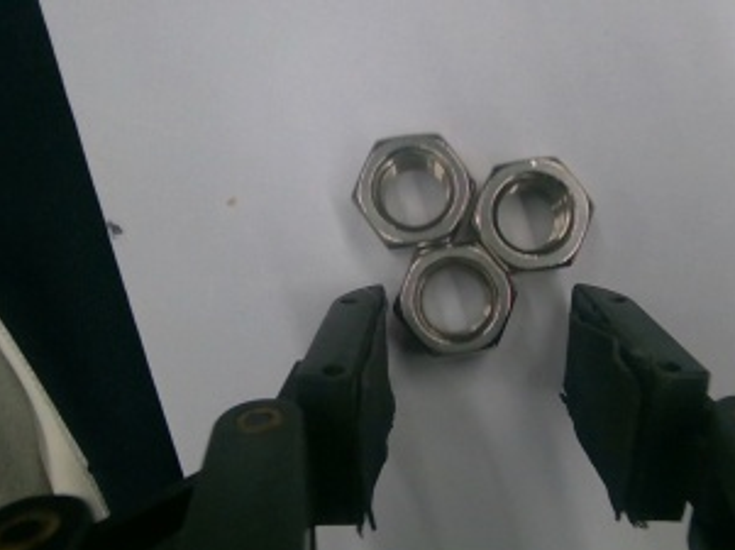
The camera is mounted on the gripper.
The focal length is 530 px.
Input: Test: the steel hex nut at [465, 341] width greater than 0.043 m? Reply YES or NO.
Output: NO.
